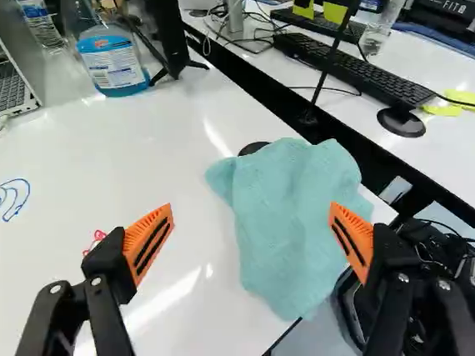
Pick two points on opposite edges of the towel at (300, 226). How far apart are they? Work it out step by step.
True size ≈ 20.8 cm
Edge pixels: (272, 143), (324, 298)
Size in the image = √((324 − 272)² + (298 − 143)²) = 163 px
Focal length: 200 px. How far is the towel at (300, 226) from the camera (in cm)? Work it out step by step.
Depth = focal length × true size ÷ size in the image = 200 × 20.8 ÷ 163 = 25.5 cm
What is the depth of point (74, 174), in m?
0.307
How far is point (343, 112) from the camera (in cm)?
41.1
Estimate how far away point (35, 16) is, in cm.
50.2
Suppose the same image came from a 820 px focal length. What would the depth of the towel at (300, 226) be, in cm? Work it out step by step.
Depth = focal length × true size ÷ size in the image = 820 × 20.8 ÷ 163 = 104.6 cm
